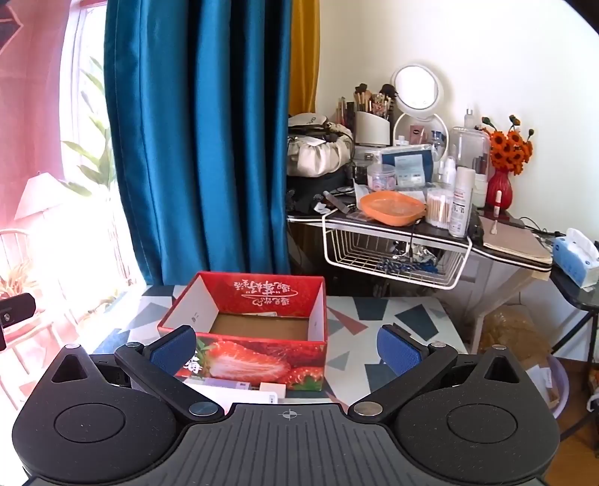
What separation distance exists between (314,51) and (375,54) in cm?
29.0

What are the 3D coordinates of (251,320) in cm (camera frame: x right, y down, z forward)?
(-8.8, 14.6, 67.2)

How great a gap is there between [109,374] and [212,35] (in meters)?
0.622

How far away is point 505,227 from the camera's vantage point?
0.585 meters

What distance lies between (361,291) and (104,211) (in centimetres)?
102.1

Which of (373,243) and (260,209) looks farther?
(373,243)

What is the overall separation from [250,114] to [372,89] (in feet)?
1.922

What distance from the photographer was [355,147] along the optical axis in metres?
0.866

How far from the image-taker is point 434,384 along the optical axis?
0.067 m

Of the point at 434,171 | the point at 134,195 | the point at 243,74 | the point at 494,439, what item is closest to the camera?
the point at 494,439

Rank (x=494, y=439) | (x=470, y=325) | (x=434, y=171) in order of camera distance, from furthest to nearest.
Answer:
1. (x=470, y=325)
2. (x=434, y=171)
3. (x=494, y=439)

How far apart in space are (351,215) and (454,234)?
0.247 metres

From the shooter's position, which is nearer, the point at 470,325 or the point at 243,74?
the point at 243,74

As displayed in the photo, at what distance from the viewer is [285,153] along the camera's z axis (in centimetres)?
61.4

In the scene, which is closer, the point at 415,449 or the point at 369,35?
the point at 415,449

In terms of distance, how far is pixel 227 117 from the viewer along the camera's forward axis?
21.07 inches

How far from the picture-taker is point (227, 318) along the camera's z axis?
674 millimetres

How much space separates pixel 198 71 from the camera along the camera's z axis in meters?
0.474

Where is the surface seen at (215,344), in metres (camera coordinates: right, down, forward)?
(-0.122, 0.141, 0.453)

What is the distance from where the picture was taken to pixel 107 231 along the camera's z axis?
3.018ft

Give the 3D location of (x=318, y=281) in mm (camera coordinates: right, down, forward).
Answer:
(70, 46, 630)

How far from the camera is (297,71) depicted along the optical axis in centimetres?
72.4

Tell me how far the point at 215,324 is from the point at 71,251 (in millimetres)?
645
